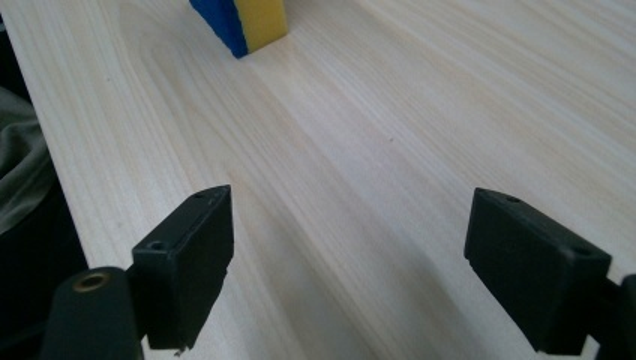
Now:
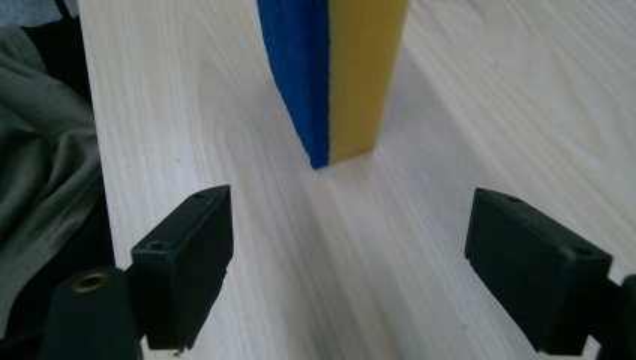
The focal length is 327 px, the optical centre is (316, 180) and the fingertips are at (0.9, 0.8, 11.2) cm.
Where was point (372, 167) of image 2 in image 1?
[290, 47]
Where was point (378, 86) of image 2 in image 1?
out of view
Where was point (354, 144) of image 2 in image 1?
[268, 34]
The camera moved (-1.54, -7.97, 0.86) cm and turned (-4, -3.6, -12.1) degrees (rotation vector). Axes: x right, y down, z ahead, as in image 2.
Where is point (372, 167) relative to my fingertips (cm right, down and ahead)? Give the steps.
Match in image 1: (290, 47)
Lens distortion: small
With the camera's turn undone = (290, 47) rotated by (4, 3.6, 12.1) degrees = (342, 19)
Shift in y = 19 − 167 = -148 px
Pixels from centre = 19 − 180 = -161 px
Depth = (focal length × move down − pixels from centre × move ahead) / shift = (327 × (-7.97) − (-161) × 0.86) / (-148) = (-2606.19 − (-138.46)) / (-148) = -2467.73 / (-148) = 16.7 cm
Right of the camera = (x − centre x) × depth / focal length = (372 − 316) × 16.7 / 327 = 2.9 cm
Down from the camera = (y − centre y) × depth / focal length = (167 − 180) × 16.7 / 327 = -0.7 cm
Offset = (right, down, depth) − fingertips = (2.9, -0.7, 16.7) − (0.9, 0.8, 11.2) = (2.0, -1.5, 5.5) cm
Is that point where the fingertips would close? no
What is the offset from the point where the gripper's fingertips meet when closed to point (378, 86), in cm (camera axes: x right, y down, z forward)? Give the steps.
Match in image 1: out of view, so can't triangulate
Estimated depth ≈ 12.4 cm
Right of the camera = (x − centre x) × depth / focal length = (378 − 316) × 12.4 / 327 = 2.4 cm
Down from the camera = (y − centre y) × depth / focal length = (86 − 180) × 12.4 / 327 = -3.6 cm
Offset = (right, down, depth) − fingertips = (2.4, -3.6, 12.4) − (0.9, 0.8, 11.2) = (1.5, -4.4, 1.2) cm
Is that point where the fingertips would close? no
